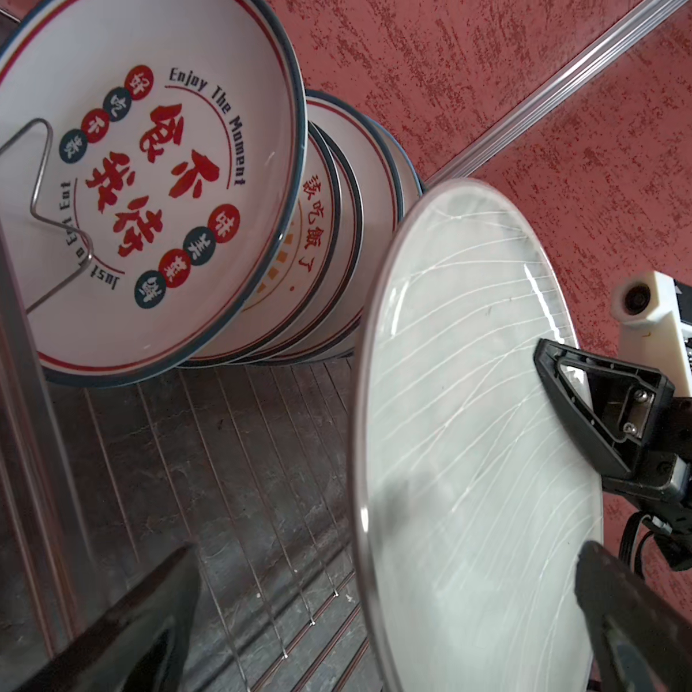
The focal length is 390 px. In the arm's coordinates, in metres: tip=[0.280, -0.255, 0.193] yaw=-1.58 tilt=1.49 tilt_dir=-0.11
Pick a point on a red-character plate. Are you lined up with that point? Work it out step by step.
Red-character plate: at (167, 97)
Going straight down, the gripper lands at: (383, 569)
Offset right in the image ≈ -0.133 m
Offset up in the image ≈ 0.189 m
Image right, in the arm's axes = (cos(yaw), sin(yaw)) = (cos(-1.58), sin(-1.58)) = (-0.009, -1.000)
Image up, in the arm's axes = (-sin(yaw), cos(yaw)) = (1.000, -0.009)
Move = offset right × image right + offset up × image up = -0.133 × (-0.009, -1.000) + 0.189 × (1.000, -0.009) = (0.190, 0.131) m
Target = tip + move = (0.280, -0.255) + (0.190, 0.131) = (0.470, -0.124) m
Distance to move = √(0.190² + 0.131²) = 0.231 m
Lined up (within 0.02 m)? 0.231 ≥ 0.02, so no
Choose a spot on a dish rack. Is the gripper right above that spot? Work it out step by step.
Dish rack: at (217, 496)
Going straight down, the gripper lands at: (383, 569)
Offset right in the image ≈ 0.040 m, ignoring height (the point only appears left of the landing spot because of the viewpoint)
Offset up in the image ≈ 0.123 m
Image right, in the arm's axes = (cos(yaw), sin(yaw)) = (cos(-1.58), sin(-1.58)) = (-0.009, -1.000)
Image up, in the arm's axes = (-sin(yaw), cos(yaw)) = (1.000, -0.009)
Move = offset right × image right + offset up × image up = 0.040 × (-0.009, -1.000) + 0.123 × (1.000, -0.009) = (0.123, -0.041) m
Target = tip + move = (0.280, -0.255) + (0.123, -0.041) = (0.403, -0.296) m
Distance to move = √(0.123² + (-0.041)²) = 0.130 m
Lined up (within 0.02 m)? 0.130 ≥ 0.02, so no
